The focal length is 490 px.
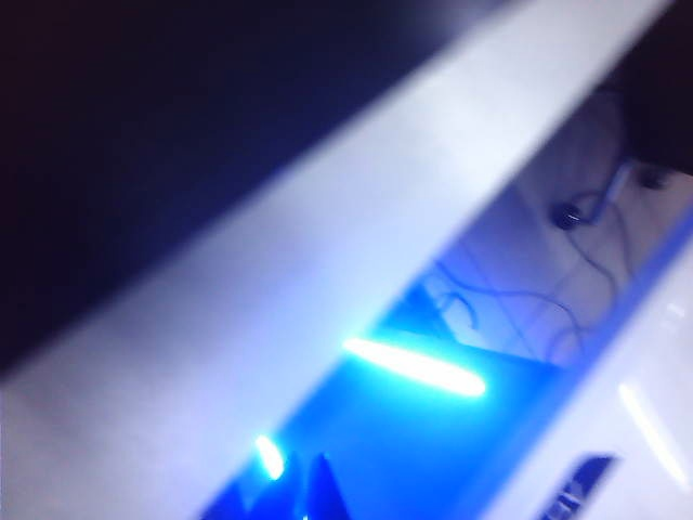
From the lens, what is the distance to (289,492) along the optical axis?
0.09 metres
